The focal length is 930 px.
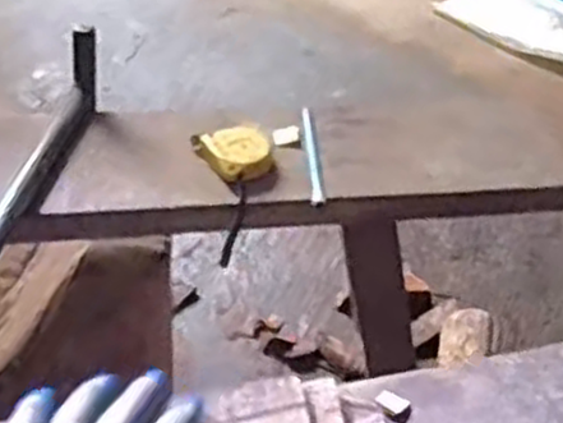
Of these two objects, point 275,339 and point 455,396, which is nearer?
point 455,396

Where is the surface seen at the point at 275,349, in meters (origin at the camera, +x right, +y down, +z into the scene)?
(-0.008, 0.194, 1.317)

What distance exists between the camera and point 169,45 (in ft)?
6.236

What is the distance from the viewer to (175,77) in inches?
70.67

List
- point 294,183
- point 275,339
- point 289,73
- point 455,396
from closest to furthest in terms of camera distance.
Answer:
point 455,396, point 294,183, point 275,339, point 289,73

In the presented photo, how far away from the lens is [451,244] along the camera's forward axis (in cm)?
145.9

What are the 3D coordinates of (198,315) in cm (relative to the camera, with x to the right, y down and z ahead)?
(-11.9, 15.0, 137.8)

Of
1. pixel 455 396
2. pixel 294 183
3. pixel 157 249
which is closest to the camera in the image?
pixel 455 396

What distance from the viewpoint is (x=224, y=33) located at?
1920 mm

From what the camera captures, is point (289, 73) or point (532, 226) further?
point (289, 73)

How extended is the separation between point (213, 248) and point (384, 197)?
2.140 feet

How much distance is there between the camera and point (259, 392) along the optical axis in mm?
635

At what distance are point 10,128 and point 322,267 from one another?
64.2cm

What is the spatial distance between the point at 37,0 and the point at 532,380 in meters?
1.622

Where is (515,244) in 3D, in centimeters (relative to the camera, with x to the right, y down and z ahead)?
(37.1, 5.3, 145.1)

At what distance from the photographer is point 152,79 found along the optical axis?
1785 millimetres

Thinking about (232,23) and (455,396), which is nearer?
(455,396)

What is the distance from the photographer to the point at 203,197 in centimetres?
84.0

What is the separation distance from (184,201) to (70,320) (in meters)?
0.174

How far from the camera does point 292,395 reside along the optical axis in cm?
63.7

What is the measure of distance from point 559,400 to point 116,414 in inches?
12.36

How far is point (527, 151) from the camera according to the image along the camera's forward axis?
2.983ft

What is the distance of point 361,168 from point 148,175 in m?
0.196
